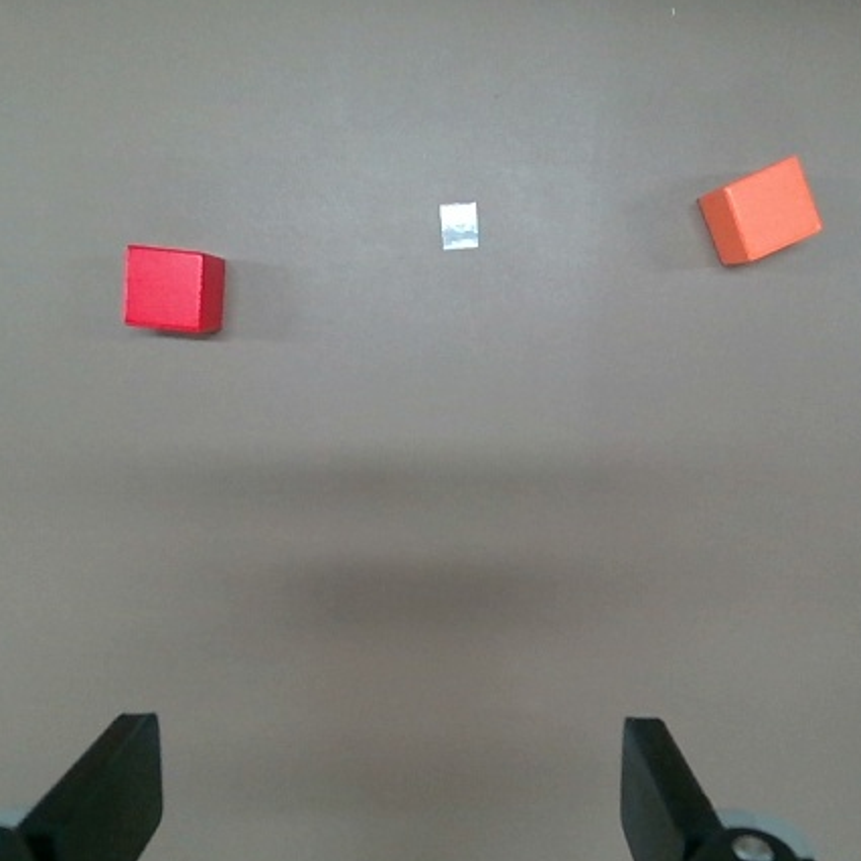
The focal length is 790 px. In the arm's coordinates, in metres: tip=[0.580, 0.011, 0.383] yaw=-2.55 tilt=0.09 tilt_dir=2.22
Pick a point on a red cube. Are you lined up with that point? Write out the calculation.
Red cube: at (173, 288)
Spot straight below the gripper: (426, 428)
Error right in the image ≈ -0.154 m
Error up in the image ≈ 0.100 m
Image right, in the arm's axes = (cos(yaw), sin(yaw)) = (cos(-2.55), sin(-2.55)) = (-0.830, -0.558)
Image up, in the arm's axes = (-sin(yaw), cos(yaw)) = (0.558, -0.830)
Move = error right * image right + error up * image up = -0.154 * (-0.830, -0.558) + 0.100 * (0.558, -0.830) = (0.184, 0.003) m
New position = tip + move = (0.580, 0.011) + (0.184, 0.003) = (0.764, 0.014) m
Length of the move = sqrt(0.184^2 + 0.003^2) = 0.184 m
Lined up (within 0.02 m)? 0.184 >= 0.02, so no
